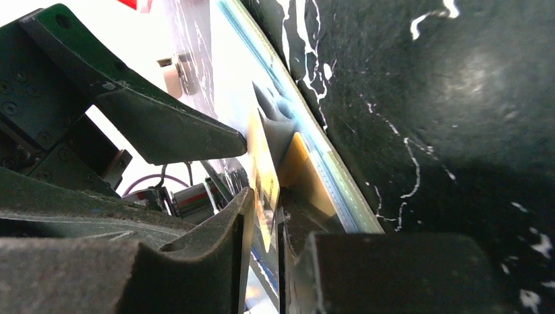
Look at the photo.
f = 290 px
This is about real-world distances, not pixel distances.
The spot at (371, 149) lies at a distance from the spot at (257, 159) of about 71 millimeters.
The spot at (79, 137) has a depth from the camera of 174 millimeters.
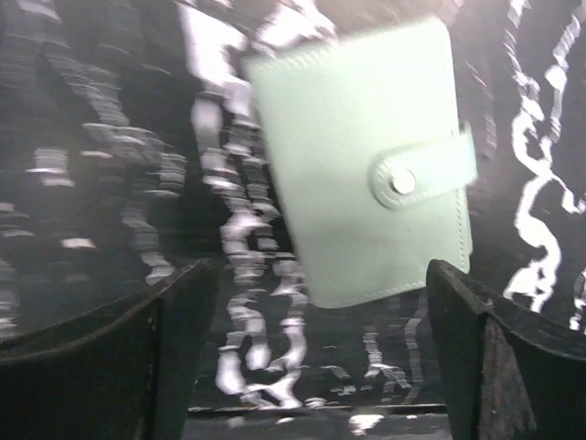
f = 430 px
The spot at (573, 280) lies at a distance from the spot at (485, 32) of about 130 millimeters.
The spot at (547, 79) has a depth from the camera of 168 millimeters.
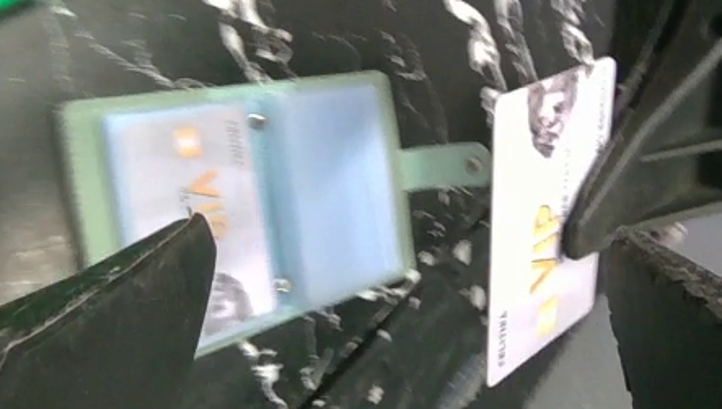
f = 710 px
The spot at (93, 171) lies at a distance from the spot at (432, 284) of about 196 millimeters.
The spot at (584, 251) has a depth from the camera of 201 millimeters.
